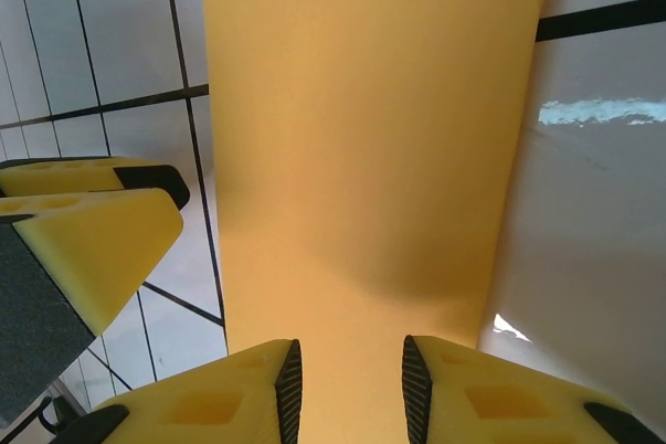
how much further forward from the gripper tips to the thin orange-yellow paper sheet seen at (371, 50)
[centimetres] Answer: 4.2 cm
Tell me whether the thin orange-yellow paper sheet is above or below the gripper axis in the wrist view, and how far. [centimetres] Answer: 5.8 cm up
